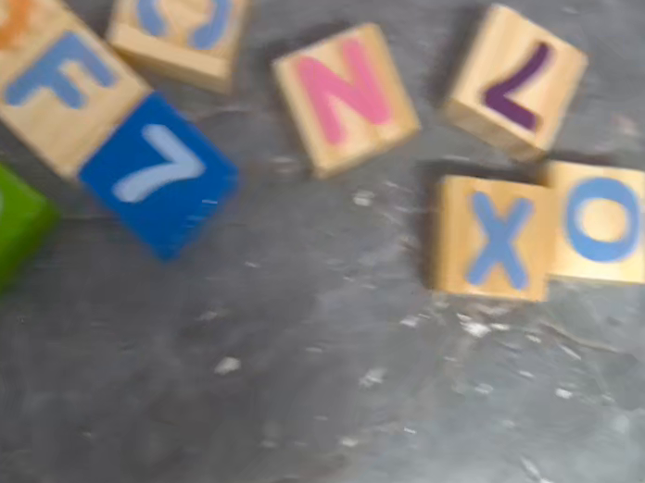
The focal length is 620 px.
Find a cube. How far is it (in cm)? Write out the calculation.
Location: (510, 95)
Edges: (465, 62), (567, 107)
Apparent size = √((567 − 465)² + (107 − 62)²) = 111 px
Physical size ≈ 3.1 cm
Depth = focal length × physical size ÷ apparent size = 620 × 3.1 ÷ 111 = 17.3 cm
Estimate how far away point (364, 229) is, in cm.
17.9
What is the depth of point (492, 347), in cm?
18.2
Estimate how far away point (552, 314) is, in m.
0.185
